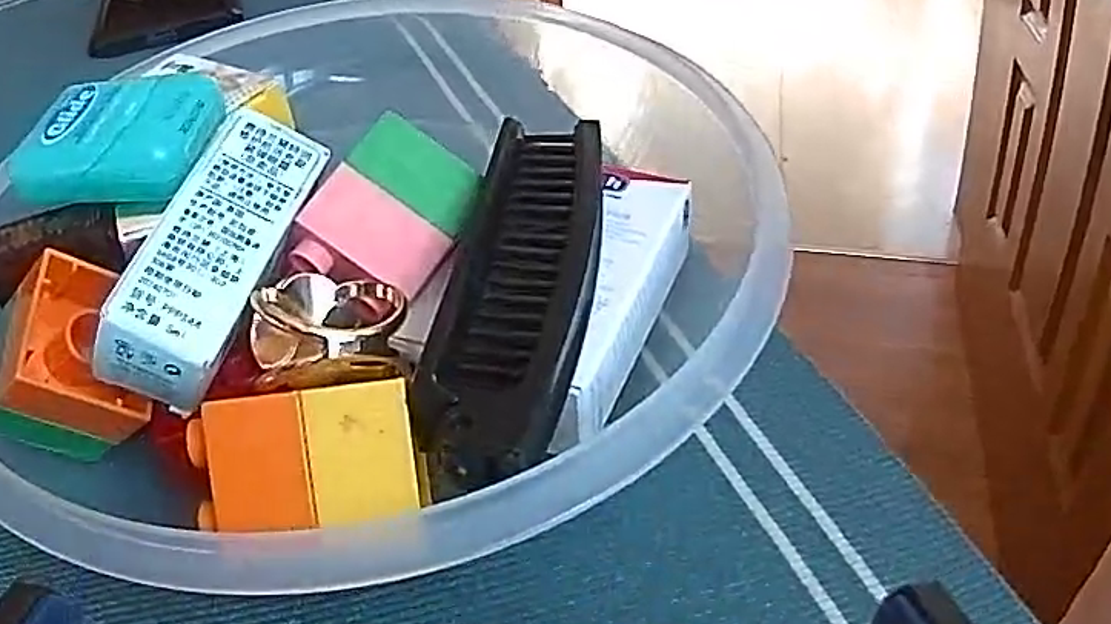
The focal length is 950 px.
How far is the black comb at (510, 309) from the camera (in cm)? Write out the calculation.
Actual size ~ 2.9 cm
Edges: (446, 291), (586, 331)
Apparent size = sqrt((586 - 446)**2 + (331 - 291)**2) = 146 px
Distance from the camera = focal length * actual size / apparent size = 950 * 2.9 / 146 = 18.9 cm
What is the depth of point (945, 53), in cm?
217.0
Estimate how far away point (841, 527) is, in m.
0.186
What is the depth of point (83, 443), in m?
0.196
